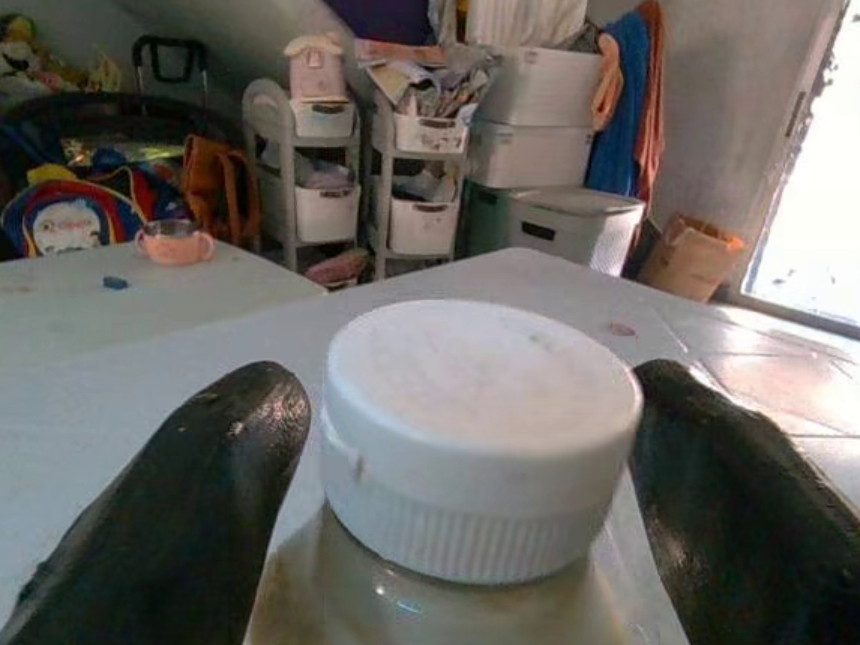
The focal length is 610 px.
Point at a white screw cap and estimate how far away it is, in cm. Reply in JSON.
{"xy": [478, 428], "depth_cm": 6.2}
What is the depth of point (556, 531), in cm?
6.5
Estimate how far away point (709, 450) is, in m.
0.076
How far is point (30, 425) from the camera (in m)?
0.295
